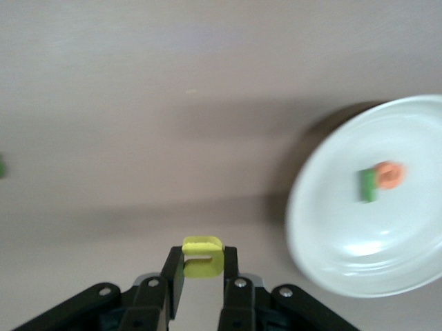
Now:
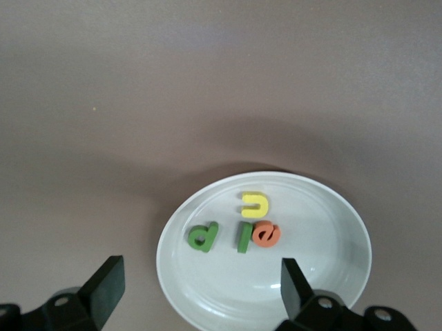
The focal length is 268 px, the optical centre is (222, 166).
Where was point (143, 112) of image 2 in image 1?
[244, 81]
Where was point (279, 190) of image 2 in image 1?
[398, 123]
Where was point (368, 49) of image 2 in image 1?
out of view
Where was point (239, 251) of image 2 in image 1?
[367, 201]
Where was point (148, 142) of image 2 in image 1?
[253, 113]
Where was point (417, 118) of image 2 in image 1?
out of view
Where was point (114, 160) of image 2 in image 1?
[220, 143]
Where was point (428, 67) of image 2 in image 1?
out of view
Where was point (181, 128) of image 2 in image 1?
[285, 88]
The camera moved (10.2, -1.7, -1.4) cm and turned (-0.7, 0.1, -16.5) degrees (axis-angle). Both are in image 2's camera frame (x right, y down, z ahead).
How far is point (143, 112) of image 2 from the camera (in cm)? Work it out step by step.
Same point in image 1: (244, 81)
Lens distortion: small
Without the rotation = (244, 81) rotated by (0.7, -0.1, 16.5) degrees = (267, 87)
Shift in x = 267 - 143 = 124 px
Pixels from centre = 267 - 222 = 45 px
Depth = (focal length × move right - pixels from centre × move ahead) / shift = (268 × 10.2 - 45 × (-1.4)) / 124 = (2733.6 - (-63)) / 124 = 2796.6 / 124 = 22.6 cm
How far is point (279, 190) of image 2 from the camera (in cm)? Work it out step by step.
Same point in image 1: (398, 123)
Lens distortion: small
Without the rotation = (398, 123) rotated by (0.7, -0.1, 16.5) degrees = (403, 171)
Shift in x = 403 - 279 = 124 px
Pixels from centre = 403 - 222 = 181 px
Depth = (focal length × move right - pixels from centre × move ahead) / shift = (268 × 10.2 - 181 × (-1.4)) / 124 = (2733.6 - (-253.4)) / 124 = 2987 / 124 = 24.1 cm
